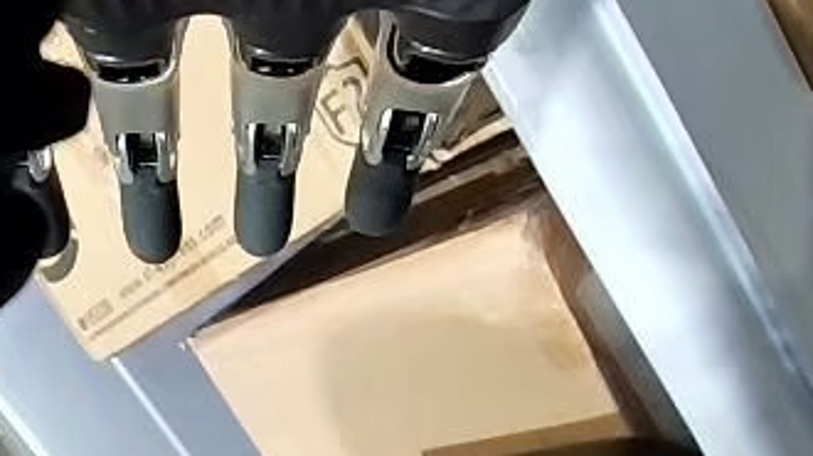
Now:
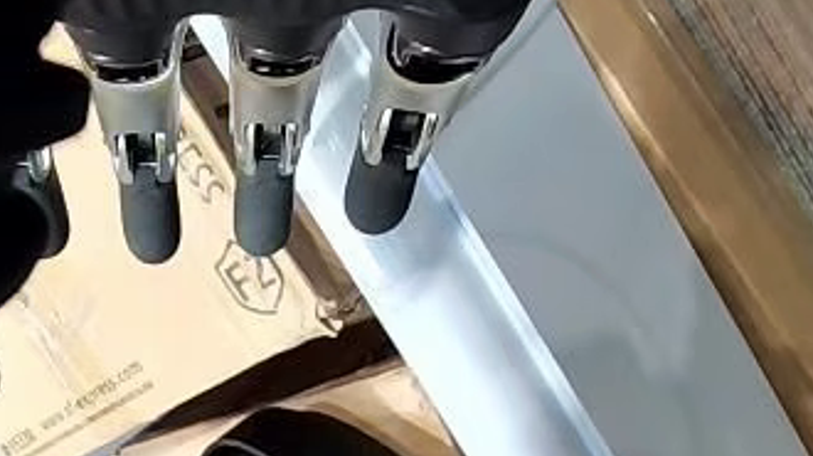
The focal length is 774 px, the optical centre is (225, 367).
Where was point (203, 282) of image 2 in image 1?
hidden
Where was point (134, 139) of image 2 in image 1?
on the gripper
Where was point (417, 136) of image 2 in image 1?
on the gripper
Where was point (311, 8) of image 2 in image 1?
on the gripper
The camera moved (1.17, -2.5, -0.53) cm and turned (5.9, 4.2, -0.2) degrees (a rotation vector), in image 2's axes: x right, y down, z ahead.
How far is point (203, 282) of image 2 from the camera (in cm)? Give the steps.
Same point in image 1: hidden, so can't triangulate
Depth ≈ 27.6 cm
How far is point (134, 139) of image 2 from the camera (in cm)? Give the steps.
Same point in image 1: it moves with the camera, so can't triangulate
Depth ≈ 15.2 cm
